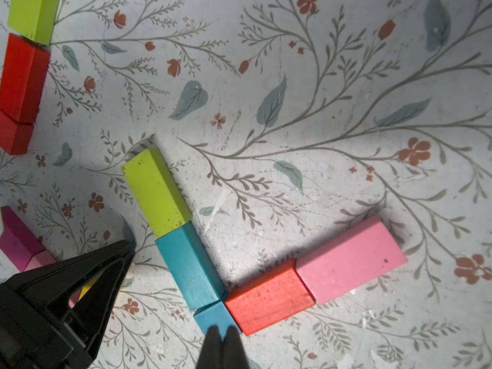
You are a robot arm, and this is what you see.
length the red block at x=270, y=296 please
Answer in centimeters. Physically, the red block at x=270, y=296 is about 5.9cm in length.
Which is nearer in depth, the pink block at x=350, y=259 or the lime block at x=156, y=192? Between the lime block at x=156, y=192 and the pink block at x=350, y=259, the nearer to the camera turns out to be the pink block.
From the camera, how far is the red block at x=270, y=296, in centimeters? The camera is separated from the red block at x=270, y=296 by 18.6cm.
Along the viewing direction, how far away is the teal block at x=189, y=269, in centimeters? The teal block at x=189, y=269 lies at roughly 20.1cm from the camera.
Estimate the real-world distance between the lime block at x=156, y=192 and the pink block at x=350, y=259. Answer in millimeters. The segment joining the lime block at x=156, y=192 and the pink block at x=350, y=259 has a length of 141mm.
